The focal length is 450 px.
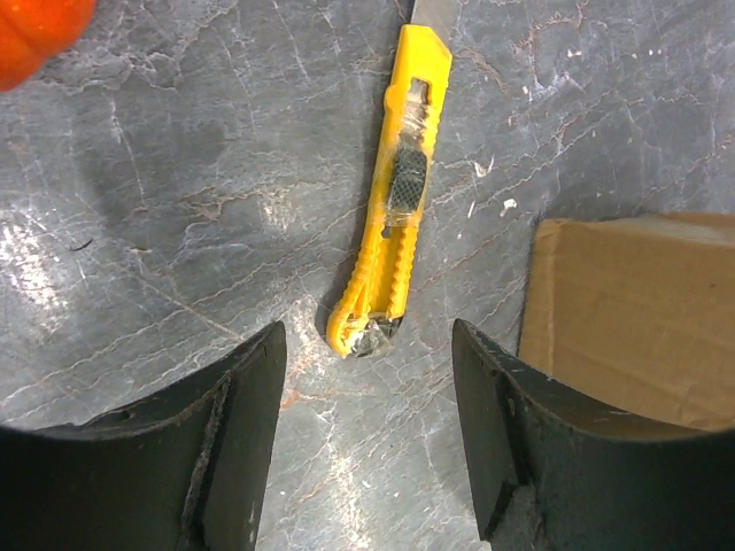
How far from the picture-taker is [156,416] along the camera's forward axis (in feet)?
0.248

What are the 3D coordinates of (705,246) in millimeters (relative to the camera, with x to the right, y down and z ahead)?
(118, -11, 159)

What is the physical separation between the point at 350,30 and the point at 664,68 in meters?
0.187

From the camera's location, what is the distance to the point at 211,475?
8.0cm

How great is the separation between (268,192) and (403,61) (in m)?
0.068

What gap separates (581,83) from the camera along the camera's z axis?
0.711 feet

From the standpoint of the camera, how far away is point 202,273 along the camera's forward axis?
15.7 cm

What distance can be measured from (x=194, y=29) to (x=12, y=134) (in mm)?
60

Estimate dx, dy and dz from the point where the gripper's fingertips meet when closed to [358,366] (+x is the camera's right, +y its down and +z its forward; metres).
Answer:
(-0.005, 0.020, 0.049)

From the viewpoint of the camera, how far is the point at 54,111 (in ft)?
0.416

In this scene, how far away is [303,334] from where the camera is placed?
18.1cm

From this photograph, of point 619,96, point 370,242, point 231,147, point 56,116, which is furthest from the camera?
point 619,96

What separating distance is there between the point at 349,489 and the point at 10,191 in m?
0.178

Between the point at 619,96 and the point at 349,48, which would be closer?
the point at 349,48

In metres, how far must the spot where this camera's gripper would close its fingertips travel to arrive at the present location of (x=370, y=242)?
0.041

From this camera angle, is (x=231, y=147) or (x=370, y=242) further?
(x=370, y=242)

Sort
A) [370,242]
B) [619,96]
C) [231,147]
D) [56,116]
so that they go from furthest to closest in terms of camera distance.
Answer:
[619,96] > [370,242] > [231,147] > [56,116]

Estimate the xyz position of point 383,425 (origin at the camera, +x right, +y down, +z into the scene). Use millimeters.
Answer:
(4, 70, 213)

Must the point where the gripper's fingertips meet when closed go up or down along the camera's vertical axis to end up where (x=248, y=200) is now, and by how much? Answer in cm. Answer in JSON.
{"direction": "up", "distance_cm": 4.6}

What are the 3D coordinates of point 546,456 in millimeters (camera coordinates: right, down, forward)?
(26, 28, 69)

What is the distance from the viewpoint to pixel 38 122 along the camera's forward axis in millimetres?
126

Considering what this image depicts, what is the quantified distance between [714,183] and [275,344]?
311mm

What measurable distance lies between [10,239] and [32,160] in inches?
0.94

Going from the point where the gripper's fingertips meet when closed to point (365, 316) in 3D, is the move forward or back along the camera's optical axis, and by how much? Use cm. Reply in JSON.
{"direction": "forward", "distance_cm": 3.1}

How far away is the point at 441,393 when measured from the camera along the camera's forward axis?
225 millimetres

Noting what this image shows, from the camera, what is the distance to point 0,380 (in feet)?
0.449

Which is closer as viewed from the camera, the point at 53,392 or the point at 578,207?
the point at 53,392
